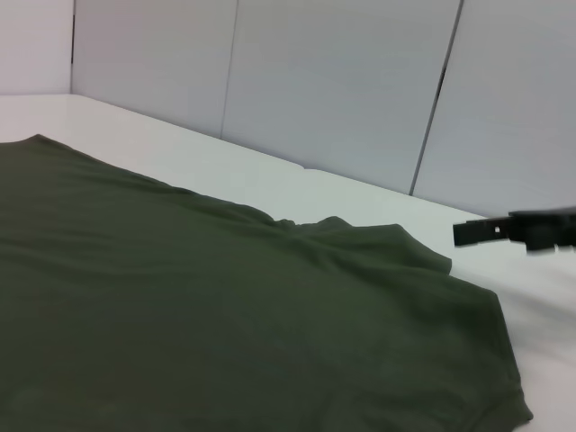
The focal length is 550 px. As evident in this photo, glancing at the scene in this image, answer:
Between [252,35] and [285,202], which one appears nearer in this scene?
[285,202]

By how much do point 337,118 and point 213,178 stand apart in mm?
254

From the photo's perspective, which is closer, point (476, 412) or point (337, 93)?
point (476, 412)

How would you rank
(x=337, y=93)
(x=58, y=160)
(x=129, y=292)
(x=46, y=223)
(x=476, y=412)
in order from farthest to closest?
(x=337, y=93) > (x=58, y=160) > (x=46, y=223) > (x=129, y=292) > (x=476, y=412)

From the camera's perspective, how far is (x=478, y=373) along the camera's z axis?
0.410m

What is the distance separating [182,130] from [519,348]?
741 mm

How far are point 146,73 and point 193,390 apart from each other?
855mm

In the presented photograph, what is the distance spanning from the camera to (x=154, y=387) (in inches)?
13.38

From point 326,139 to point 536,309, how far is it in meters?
0.477

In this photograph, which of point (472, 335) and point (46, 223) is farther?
point (46, 223)

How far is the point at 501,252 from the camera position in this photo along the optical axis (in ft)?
2.264

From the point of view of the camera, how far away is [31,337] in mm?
365

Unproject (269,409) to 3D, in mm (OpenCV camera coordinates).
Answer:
(-8, 117, 337)

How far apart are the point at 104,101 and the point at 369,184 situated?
0.593 meters

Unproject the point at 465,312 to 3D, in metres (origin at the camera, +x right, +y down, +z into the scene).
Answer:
(0.165, 0.084, 0.496)

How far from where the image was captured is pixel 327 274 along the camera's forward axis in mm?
534

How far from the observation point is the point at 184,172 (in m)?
0.785

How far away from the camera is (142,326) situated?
39.9 cm

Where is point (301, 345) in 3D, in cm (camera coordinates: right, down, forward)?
(1.4, 9.4, 40.9)

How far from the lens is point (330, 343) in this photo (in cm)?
41.8

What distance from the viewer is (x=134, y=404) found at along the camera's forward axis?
322 millimetres

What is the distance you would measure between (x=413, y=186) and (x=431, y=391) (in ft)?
1.742

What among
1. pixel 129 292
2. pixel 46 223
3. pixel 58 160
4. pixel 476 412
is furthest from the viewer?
pixel 58 160
